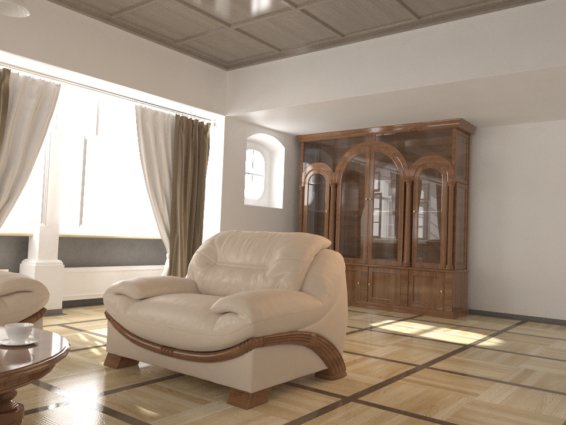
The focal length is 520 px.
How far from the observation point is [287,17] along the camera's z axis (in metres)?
4.86

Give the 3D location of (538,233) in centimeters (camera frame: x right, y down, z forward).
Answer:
(294, 24, 597)

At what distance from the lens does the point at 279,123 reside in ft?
21.8

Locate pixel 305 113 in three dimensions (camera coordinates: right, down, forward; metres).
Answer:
(0.26, -1.15, 6.07)

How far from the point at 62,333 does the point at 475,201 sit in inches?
191

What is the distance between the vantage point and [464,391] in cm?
306

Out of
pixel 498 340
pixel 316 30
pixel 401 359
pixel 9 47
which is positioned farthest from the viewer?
pixel 316 30

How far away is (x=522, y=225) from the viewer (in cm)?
608

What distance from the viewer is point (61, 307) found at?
17.1 ft

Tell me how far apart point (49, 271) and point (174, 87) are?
2.31 m

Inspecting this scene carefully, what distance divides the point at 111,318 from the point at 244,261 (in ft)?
3.02

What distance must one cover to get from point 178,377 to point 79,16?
138 inches

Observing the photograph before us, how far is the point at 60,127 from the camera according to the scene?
5239 mm

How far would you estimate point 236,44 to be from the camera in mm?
5602

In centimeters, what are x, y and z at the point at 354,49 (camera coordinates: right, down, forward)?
(72, -166, 528)

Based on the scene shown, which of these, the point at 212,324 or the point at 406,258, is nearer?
the point at 212,324

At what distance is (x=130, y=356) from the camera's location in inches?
126

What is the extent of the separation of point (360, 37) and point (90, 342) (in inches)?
147

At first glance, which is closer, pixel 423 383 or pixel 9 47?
pixel 423 383

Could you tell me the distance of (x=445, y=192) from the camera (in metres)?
6.09

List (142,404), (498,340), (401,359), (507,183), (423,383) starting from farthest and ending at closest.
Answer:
(507,183)
(498,340)
(401,359)
(423,383)
(142,404)

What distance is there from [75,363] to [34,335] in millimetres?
1177

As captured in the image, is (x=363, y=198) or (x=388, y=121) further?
(x=363, y=198)
